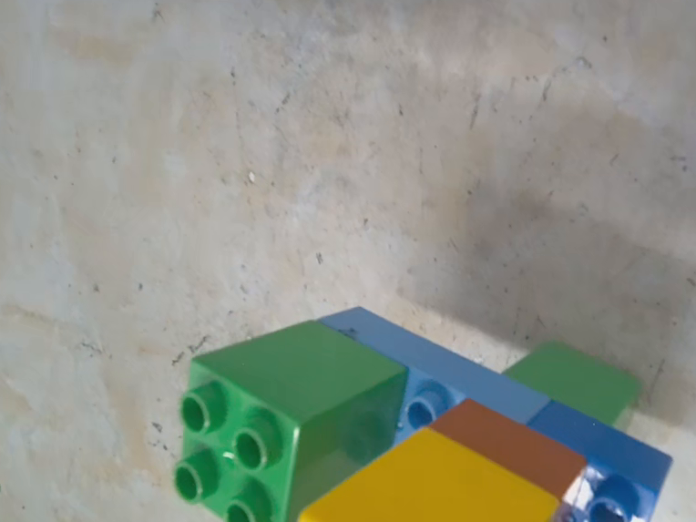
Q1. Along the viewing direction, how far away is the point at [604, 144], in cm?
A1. Roughly 17.8cm

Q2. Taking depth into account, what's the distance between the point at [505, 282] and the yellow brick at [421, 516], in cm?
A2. Roughly 12.1cm

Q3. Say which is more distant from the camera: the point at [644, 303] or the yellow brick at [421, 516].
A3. The point at [644, 303]

